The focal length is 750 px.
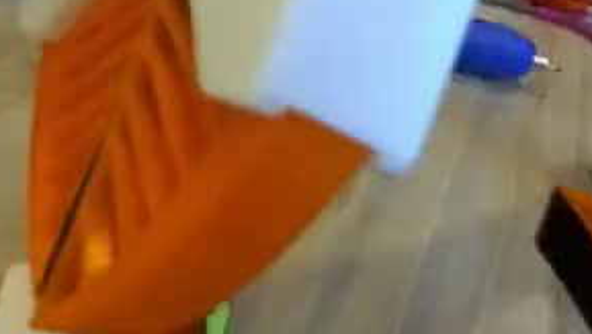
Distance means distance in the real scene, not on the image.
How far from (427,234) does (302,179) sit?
365 millimetres

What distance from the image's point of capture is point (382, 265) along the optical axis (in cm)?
44.0

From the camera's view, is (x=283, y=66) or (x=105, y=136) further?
(x=105, y=136)

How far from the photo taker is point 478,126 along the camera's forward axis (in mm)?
603

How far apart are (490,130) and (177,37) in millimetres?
495

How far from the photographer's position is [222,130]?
0.119m

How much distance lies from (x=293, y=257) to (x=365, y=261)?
0.142 feet

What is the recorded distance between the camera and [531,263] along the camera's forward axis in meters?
0.475

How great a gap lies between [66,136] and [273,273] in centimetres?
26.3

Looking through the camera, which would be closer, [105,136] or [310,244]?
[105,136]

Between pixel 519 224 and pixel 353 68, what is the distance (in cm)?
41.6

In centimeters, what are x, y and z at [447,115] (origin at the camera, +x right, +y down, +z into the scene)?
(11.7, -4.0, 60.5)

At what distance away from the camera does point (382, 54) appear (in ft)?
0.382

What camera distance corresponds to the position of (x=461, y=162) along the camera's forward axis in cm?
55.1

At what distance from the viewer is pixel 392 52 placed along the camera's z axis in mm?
118

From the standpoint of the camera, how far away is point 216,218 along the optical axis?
0.395 feet

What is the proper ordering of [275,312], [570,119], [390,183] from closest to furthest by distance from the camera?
[275,312]
[390,183]
[570,119]

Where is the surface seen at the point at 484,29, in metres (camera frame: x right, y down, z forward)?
(0.157, -0.116, 0.657)

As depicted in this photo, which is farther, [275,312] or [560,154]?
[560,154]

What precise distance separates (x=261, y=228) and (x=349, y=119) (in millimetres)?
23

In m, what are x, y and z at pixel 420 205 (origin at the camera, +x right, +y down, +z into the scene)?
(0.080, 0.025, 0.497)

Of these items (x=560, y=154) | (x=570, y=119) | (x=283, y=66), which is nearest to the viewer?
(x=283, y=66)

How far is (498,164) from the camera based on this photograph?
0.560 m
